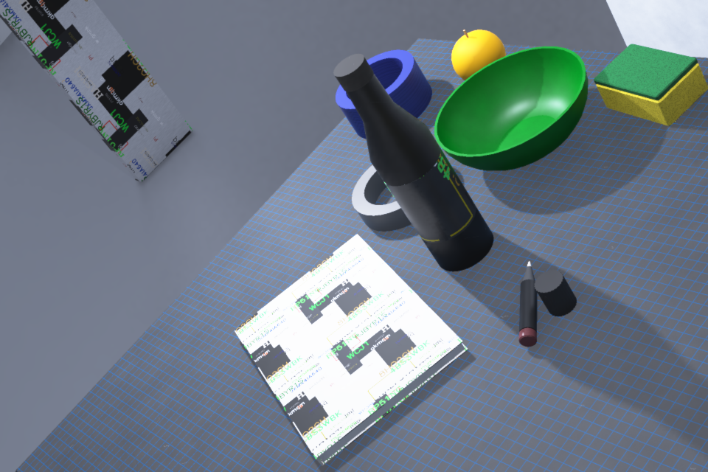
What distance is the marker seen at (528,309) from the camera at in millimeters?
=> About 954 mm
What distance is the cap seen at (555,293) from the camera at in millimeters?
=> About 933 mm
What distance is the book seen at (346,346) from the camera at in millimeters?
=> About 1046 mm
What distance is the sponge seen at (651,83) from the camera at in millimeters?
=> About 1051 mm
What distance is the spot at (619,44) from the camera at in millimeters?
=> About 2578 mm
